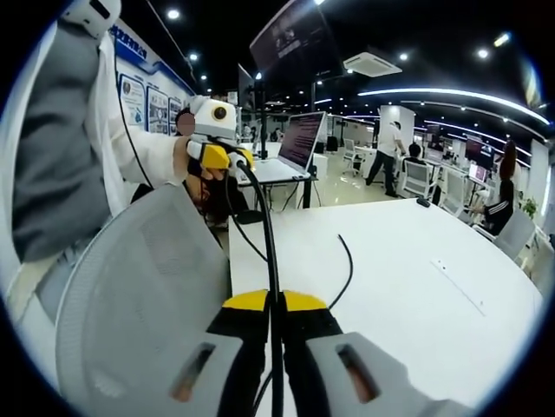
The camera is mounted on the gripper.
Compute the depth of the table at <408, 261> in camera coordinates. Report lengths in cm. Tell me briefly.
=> From the lens, the table at <408, 261> is about 42.9 centimetres away.
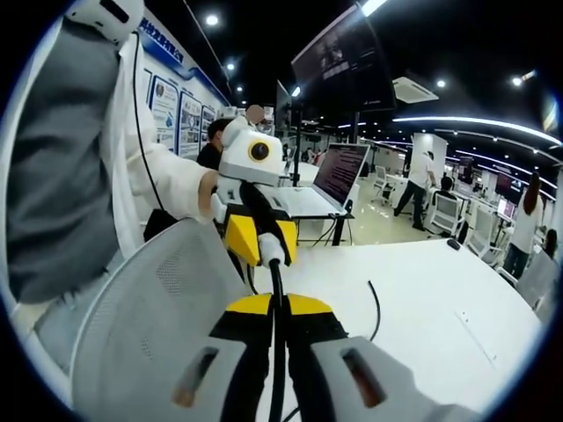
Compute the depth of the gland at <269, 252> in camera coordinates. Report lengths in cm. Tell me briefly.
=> From the lens, the gland at <269, 252> is about 14.1 centimetres away.
